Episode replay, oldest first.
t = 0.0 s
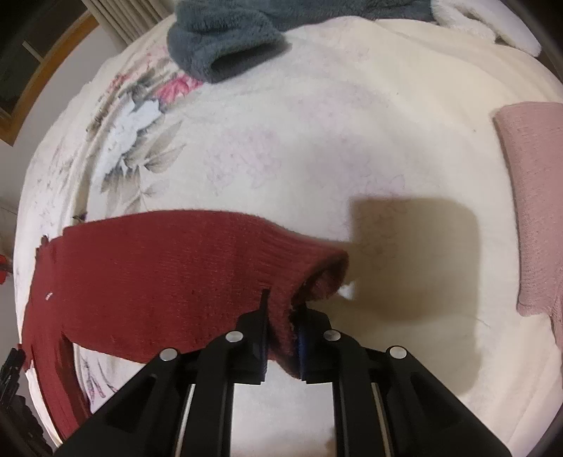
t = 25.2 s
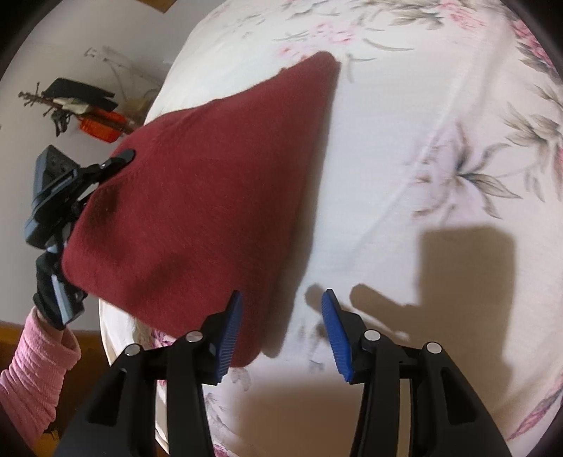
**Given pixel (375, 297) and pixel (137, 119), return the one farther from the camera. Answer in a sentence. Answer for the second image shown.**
It would be pixel (137, 119).

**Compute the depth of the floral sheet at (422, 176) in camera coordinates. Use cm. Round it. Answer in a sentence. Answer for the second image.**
It's 14cm away.

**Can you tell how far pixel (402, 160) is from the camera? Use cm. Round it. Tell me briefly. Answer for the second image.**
About 15cm.

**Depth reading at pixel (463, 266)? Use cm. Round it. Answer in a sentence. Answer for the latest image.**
The depth is 11cm.

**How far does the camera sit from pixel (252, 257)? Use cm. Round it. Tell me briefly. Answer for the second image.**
Depth: 16cm.

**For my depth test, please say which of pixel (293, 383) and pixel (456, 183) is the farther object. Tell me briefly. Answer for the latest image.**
pixel (293, 383)

